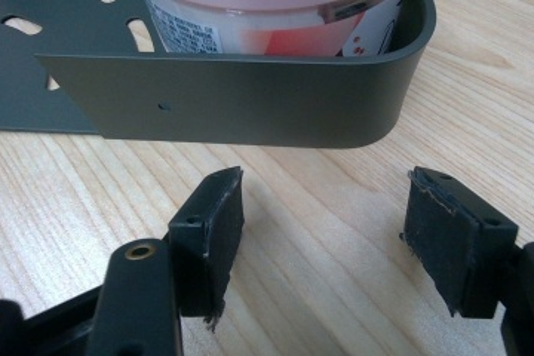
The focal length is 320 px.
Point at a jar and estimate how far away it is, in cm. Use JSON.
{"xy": [270, 27], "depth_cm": 8.6}
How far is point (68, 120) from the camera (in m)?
0.131
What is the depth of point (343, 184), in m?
0.117
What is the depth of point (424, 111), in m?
0.134
